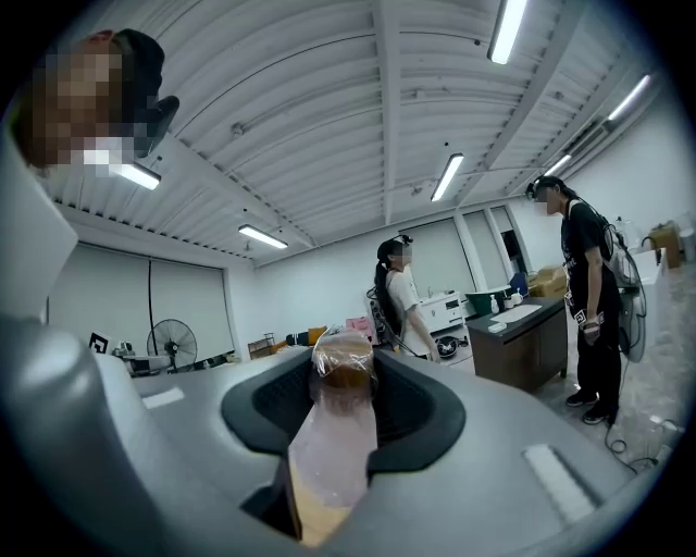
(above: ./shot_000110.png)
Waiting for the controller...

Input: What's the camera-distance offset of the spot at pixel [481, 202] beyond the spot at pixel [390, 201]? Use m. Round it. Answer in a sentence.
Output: Relative to the camera, the spot at pixel [481, 202] is deeper than the spot at pixel [390, 201] by 0.8 meters.
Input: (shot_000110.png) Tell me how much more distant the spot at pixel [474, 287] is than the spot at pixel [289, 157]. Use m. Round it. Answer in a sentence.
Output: Measured from the camera, the spot at pixel [474, 287] sits behind the spot at pixel [289, 157] by 1.9 meters.
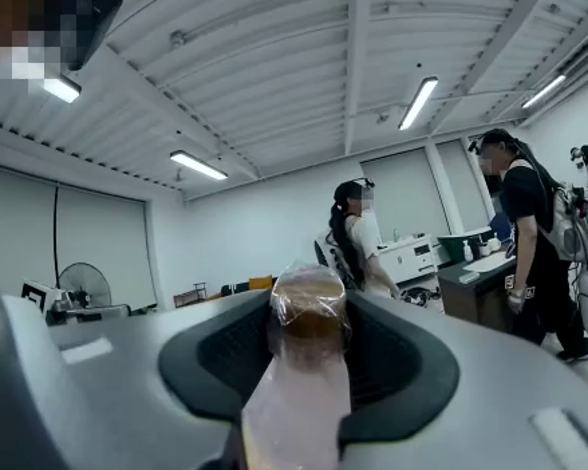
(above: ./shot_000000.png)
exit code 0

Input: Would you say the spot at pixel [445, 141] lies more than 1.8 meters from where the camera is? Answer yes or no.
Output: yes
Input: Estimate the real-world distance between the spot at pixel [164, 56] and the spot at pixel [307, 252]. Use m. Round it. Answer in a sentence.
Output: In the real scene, the spot at pixel [164, 56] and the spot at pixel [307, 252] are separated by 3.7 meters, point to point.
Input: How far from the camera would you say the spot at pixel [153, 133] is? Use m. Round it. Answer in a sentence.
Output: Judging by eye, the spot at pixel [153, 133] is 2.2 meters from the camera.
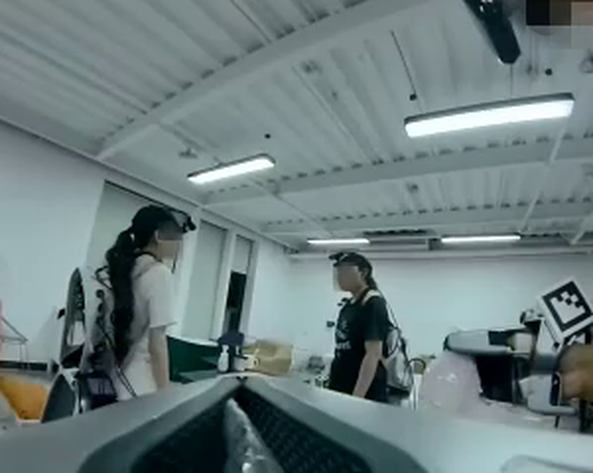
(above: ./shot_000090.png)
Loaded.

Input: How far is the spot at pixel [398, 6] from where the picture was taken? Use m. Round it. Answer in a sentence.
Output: The scene depth at the spot at pixel [398, 6] is 1.3 meters.
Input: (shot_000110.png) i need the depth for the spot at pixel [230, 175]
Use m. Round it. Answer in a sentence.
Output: Measured from the camera, the spot at pixel [230, 175] is 1.6 meters away.
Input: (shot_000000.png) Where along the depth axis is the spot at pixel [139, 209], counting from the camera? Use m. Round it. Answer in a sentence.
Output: Looking through the camera, the spot at pixel [139, 209] is about 3.7 meters away.
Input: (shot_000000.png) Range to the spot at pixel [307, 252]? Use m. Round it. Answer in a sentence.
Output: The range from the camera to the spot at pixel [307, 252] is 4.1 meters.
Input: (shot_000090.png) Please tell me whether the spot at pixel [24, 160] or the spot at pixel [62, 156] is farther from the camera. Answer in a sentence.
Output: Between the spot at pixel [24, 160] and the spot at pixel [62, 156], the object deeper in the scene is the spot at pixel [62, 156].
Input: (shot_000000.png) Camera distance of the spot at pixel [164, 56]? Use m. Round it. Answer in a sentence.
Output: The estimated depth of the spot at pixel [164, 56] from the camera is 1.2 meters.
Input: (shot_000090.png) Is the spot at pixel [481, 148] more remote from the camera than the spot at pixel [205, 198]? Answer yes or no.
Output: no
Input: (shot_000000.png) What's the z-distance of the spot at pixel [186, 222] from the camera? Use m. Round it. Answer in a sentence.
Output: The spot at pixel [186, 222] appears at a camera distance of 4.7 meters.
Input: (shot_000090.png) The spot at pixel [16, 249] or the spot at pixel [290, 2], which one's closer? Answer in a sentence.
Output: Out of the spot at pixel [290, 2] and the spot at pixel [16, 249], closest to the camera is the spot at pixel [290, 2].
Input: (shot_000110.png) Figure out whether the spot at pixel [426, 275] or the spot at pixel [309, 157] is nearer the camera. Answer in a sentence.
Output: In the comparison between the spot at pixel [309, 157] and the spot at pixel [426, 275], the closer to the camera is the spot at pixel [309, 157].
